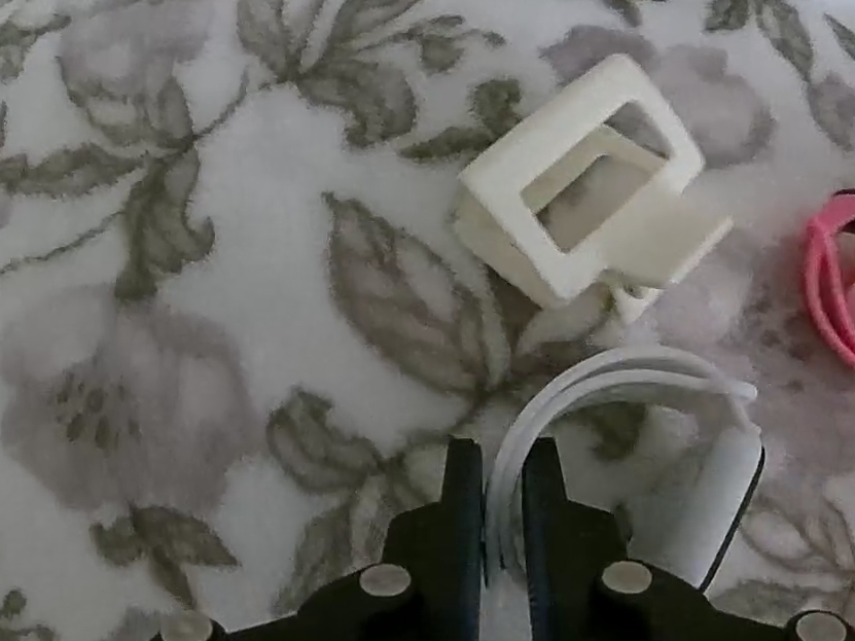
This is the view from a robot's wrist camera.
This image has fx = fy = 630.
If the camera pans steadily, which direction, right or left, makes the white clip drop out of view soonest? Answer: left
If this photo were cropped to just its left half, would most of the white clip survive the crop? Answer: no
